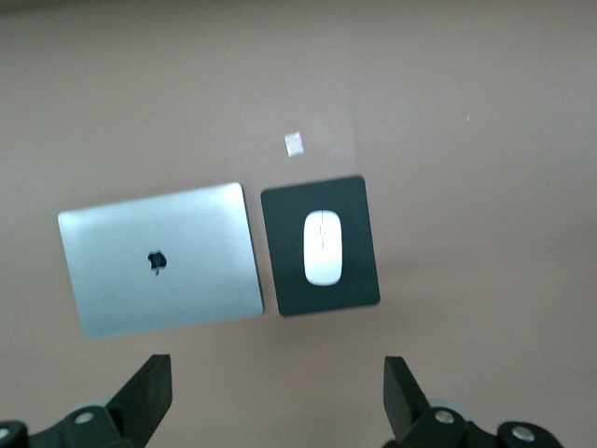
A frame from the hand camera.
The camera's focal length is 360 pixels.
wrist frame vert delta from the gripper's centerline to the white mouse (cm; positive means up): 1.4
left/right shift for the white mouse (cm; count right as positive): 4.1
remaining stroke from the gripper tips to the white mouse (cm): 38.8
